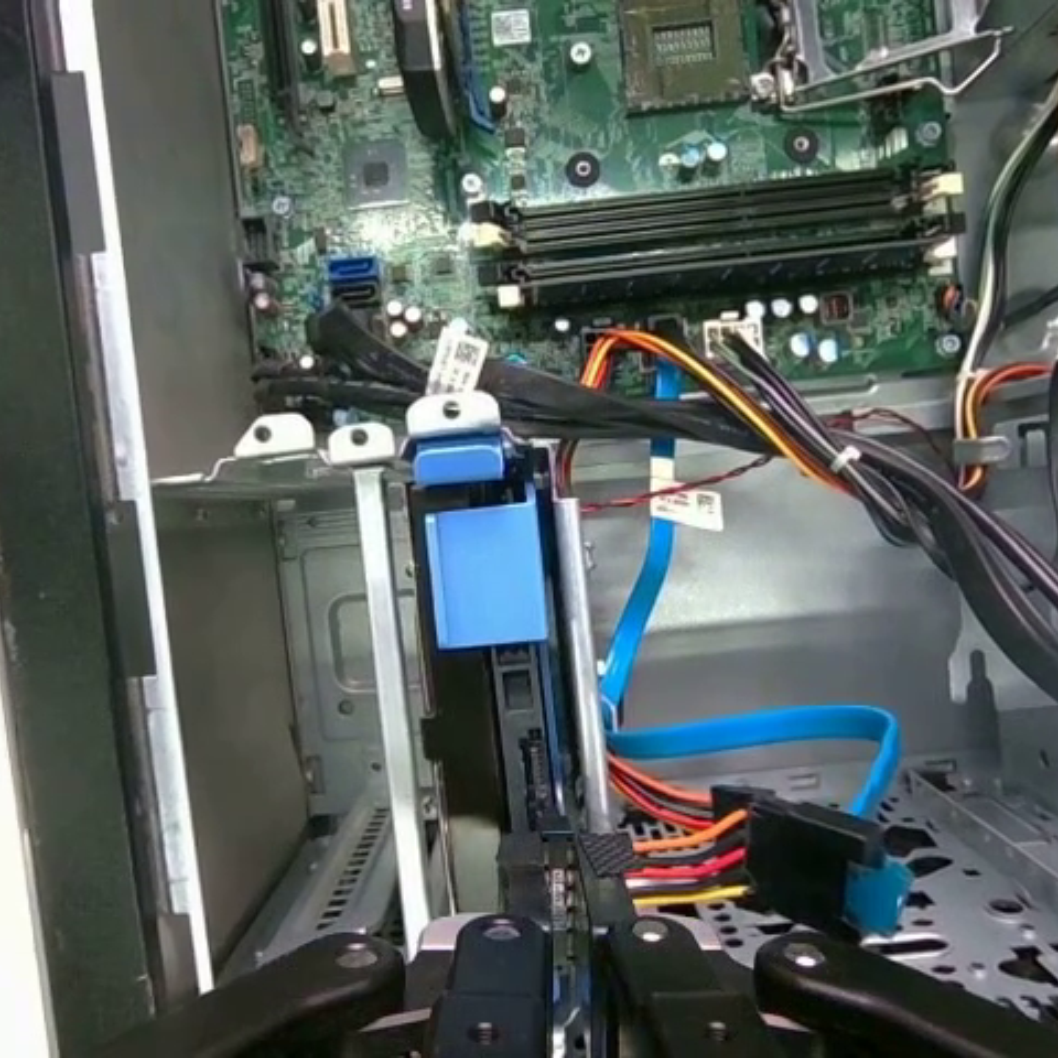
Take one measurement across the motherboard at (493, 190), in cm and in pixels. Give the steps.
True span ≈ 24.1 cm
Edge pixels: (239, 190), (959, 190)
Span in the image = 959 - 239 = 720 px
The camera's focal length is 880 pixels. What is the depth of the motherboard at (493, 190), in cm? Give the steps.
Distance from the camera = focal length × true span / span in the image = 880 × 24.1 / 720 = 29.5 cm
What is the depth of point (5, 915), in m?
0.337
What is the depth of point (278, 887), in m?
0.260
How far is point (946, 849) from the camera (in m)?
0.265
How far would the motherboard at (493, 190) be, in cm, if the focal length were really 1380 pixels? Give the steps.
Distance from the camera = focal length × true span / span in the image = 1380 × 24.1 / 720 = 46.2 cm
